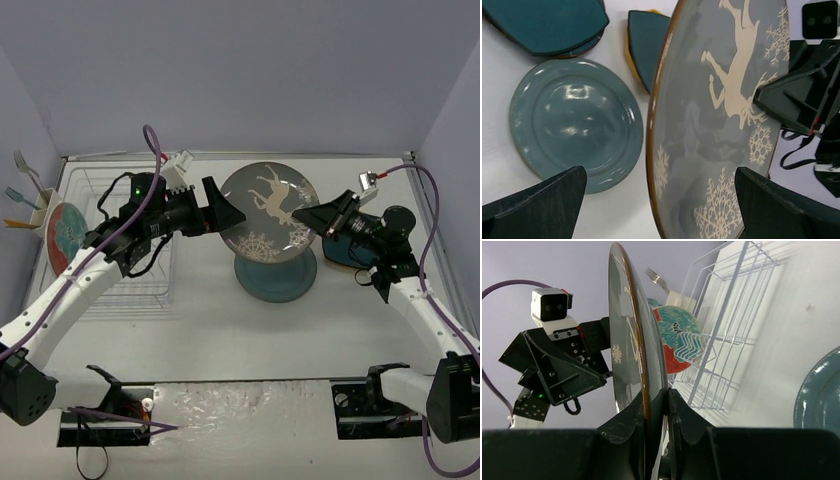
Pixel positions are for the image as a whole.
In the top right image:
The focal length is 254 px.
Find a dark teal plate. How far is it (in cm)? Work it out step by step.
Location: (536, 12)
Opposite edges: (488, 20), (609, 20)
Size in the image = 609 - 488 = 121 px
Real size ≈ 18.2 cm
Distance from the camera = focal length * real size / size in the image = 254 * 18.2 / 121 = 38.2 cm
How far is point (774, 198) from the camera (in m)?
0.094
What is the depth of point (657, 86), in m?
0.109
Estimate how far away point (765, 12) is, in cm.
18.6
